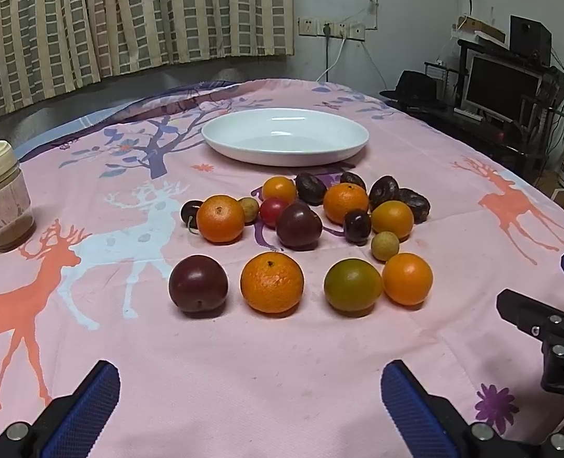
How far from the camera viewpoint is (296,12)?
1.182m

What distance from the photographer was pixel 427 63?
1389 mm

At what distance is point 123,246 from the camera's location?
28.1 cm

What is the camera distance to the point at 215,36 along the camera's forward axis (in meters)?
1.080

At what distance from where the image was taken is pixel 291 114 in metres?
0.584

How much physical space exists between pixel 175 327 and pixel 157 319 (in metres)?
0.017

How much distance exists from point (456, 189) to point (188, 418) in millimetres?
416

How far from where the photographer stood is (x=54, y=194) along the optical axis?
0.380 metres

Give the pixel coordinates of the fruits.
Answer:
(296,239)

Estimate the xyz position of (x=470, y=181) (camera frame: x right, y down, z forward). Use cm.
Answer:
(28.3, -8.1, 41.9)

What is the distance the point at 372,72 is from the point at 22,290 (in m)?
1.633

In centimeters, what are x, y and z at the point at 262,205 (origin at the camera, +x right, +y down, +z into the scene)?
(-1.8, -2.2, 30.6)

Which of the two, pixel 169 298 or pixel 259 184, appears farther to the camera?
pixel 259 184

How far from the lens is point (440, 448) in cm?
6.1

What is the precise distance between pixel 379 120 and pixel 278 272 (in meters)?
0.534

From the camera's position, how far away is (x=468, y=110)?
4.832 feet

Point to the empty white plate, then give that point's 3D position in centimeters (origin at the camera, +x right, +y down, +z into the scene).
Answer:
(285, 137), at (0.9, -15.7, 53.4)

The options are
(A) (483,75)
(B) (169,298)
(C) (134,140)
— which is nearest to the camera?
(B) (169,298)

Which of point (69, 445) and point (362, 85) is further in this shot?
point (362, 85)
